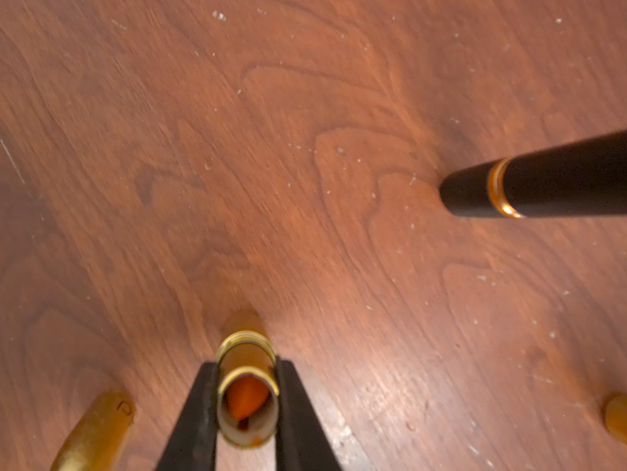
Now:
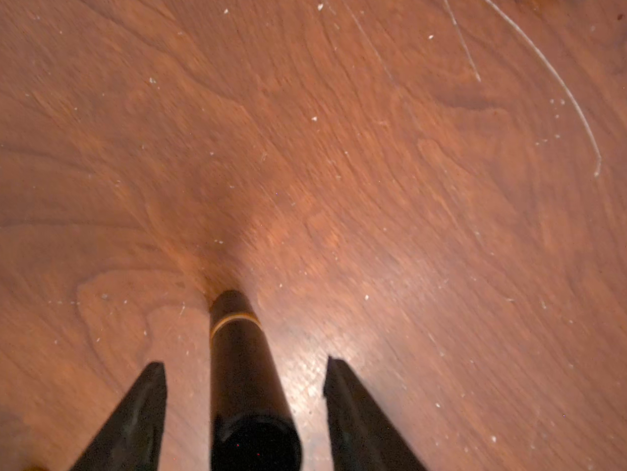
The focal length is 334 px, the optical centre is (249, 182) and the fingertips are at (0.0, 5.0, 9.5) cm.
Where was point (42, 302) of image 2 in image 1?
[283, 143]
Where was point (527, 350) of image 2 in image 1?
out of view
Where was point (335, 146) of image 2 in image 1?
[578, 50]
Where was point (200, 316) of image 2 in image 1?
[429, 191]
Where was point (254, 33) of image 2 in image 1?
out of view
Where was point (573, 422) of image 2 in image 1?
out of view
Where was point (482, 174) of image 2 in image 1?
out of view
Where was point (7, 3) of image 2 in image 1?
out of view
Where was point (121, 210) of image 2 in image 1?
[366, 71]
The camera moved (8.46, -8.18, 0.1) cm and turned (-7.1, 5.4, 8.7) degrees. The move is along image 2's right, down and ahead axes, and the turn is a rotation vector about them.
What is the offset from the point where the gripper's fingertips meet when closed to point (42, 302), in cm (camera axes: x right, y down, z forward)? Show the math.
Same point in image 1: (283, 143)
Lens distortion: small
Corrected for the turn = (283, 143) rotated by (7.1, -5.4, -8.7) degrees = (242, 98)
Disparity in y = 98 - 302 = -204 px
Pixels from centre = 98 - 182 = -84 px
Depth = (focal length × move down - pixels from centre × move ahead) / disparity = (334 × (-8.18) - (-84) × 0.1) / (-204) = (-2732.12 - (-8.4)) / (-204) = -2723.72 / (-204) = 13.4 cm
Right of the camera ≈ -8.3 cm
Down from the camera ≈ 4.4 cm
From the fingertips = (right, down, depth) - fingertips = (-8.3, 4.4, 13.4) - (0.0, 5.0, 9.5) = (-8.3, -0.6, 3.9) cm
Between the fingers? no
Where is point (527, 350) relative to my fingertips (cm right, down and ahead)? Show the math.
Same point in image 1: out of view, so can't triangulate
Depth ≈ 17.4 cm
Right of the camera ≈ 14.5 cm
Down from the camera ≈ 8.2 cm
From the fingertips = (right, down, depth) - fingertips = (14.5, 8.2, 17.4) - (0.0, 5.0, 9.5) = (14.5, 3.2, 7.9) cm
Between the fingers? no
